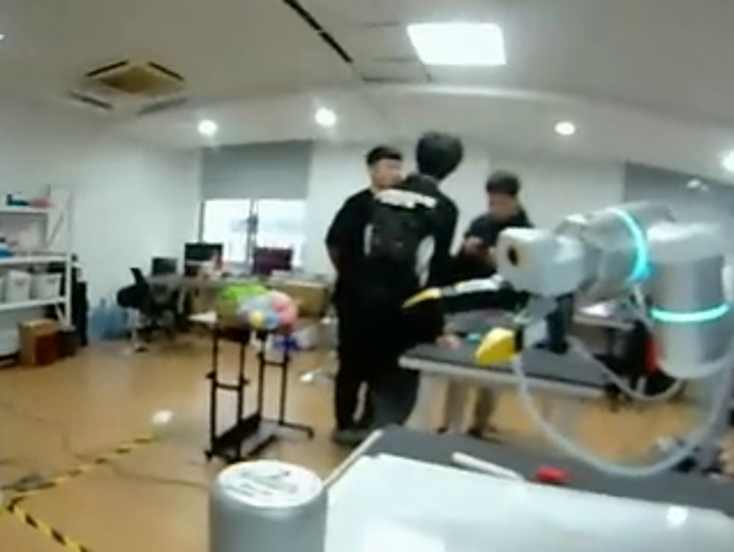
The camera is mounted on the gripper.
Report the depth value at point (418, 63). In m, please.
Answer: 3.52 m.
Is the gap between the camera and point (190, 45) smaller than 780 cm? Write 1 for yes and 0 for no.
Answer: 1
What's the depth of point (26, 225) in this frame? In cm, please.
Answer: 396 cm.
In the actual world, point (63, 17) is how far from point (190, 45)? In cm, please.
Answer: 99 cm.
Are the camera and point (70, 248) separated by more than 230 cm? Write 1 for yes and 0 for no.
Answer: 1
